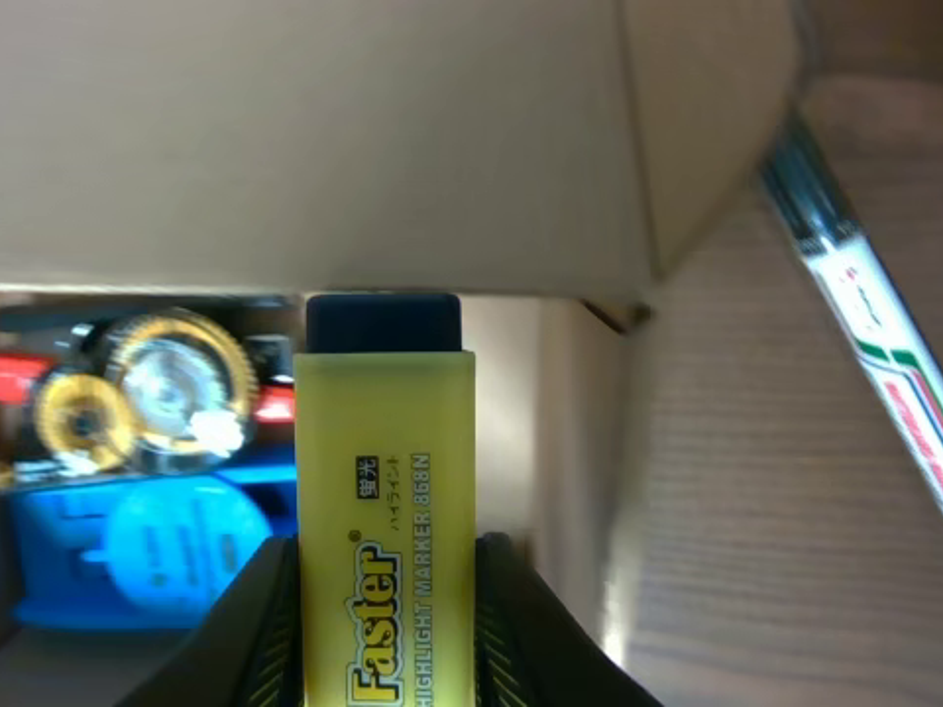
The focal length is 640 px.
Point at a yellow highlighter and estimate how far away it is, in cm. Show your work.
Position in the image: (384, 370)
Edge pixels: (299, 500), (472, 500)
Size in the image = 472 - 299 = 173 px
Physical size ≈ 2.2 cm
Distance from the camera = focal length · physical size / size in the image = 640 · 2.2 / 173 = 8.1 cm
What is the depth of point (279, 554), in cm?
8.5
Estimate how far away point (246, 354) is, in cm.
17.6
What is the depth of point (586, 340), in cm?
19.3
